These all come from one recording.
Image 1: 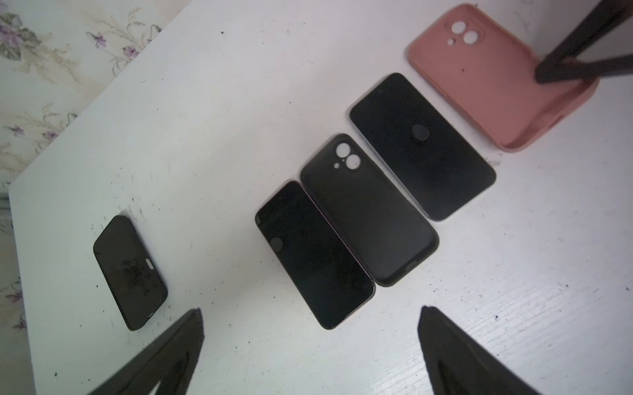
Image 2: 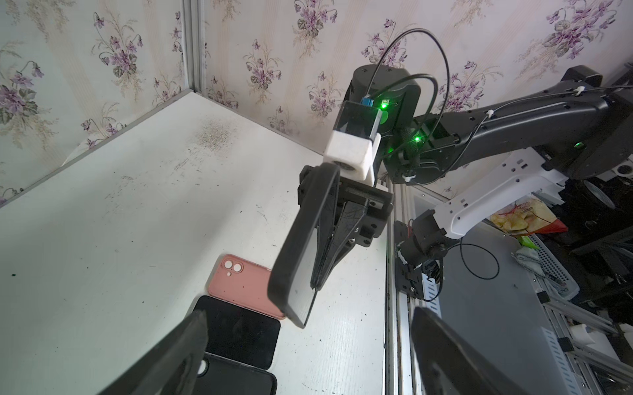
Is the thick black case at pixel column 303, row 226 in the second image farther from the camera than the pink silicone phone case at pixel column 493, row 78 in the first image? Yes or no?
No
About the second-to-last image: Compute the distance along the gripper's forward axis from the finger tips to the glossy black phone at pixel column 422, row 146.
16.3 cm
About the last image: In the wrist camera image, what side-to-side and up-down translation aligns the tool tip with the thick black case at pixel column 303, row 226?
0.3 cm to the left, 2.9 cm up
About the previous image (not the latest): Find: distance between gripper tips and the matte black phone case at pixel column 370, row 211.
15.6 cm
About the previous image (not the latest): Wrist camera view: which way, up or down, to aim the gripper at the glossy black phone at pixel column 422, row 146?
Up
